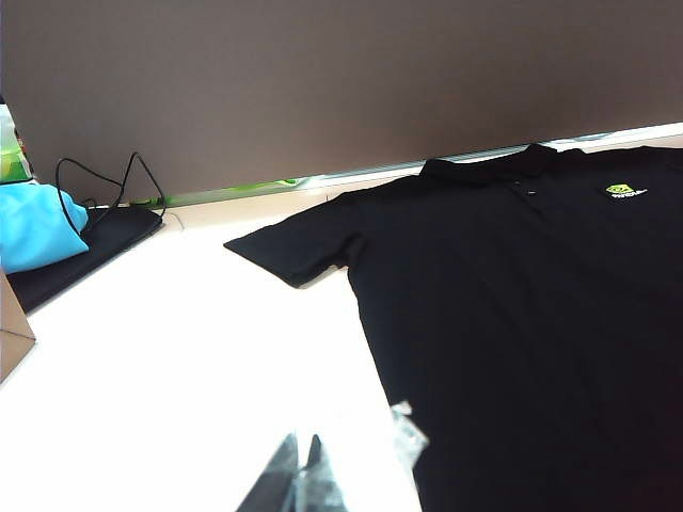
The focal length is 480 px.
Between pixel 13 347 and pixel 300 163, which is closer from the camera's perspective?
pixel 13 347

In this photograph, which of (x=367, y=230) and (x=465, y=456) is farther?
(x=367, y=230)

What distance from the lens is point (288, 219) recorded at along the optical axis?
0.642 meters

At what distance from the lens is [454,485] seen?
0.266 metres

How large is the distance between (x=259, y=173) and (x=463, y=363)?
0.510 meters

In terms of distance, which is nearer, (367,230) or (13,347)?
(13,347)

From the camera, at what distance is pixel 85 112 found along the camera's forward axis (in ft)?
2.284

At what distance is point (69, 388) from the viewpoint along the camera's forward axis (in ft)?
1.263

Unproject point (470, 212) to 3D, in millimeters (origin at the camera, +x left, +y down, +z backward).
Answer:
(-147, -55, -595)

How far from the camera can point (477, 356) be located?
35.9cm

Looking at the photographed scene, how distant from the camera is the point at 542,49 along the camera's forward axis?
693 mm

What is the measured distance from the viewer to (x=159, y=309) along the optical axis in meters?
0.478

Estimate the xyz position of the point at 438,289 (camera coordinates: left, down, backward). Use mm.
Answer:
(-81, 30, -449)

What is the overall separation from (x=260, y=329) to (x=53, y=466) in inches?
6.92

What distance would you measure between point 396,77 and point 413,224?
0.810ft

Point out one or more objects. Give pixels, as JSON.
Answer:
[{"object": "looped black cable", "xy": [101, 180]}]

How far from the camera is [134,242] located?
2.101ft

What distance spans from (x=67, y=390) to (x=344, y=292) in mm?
242
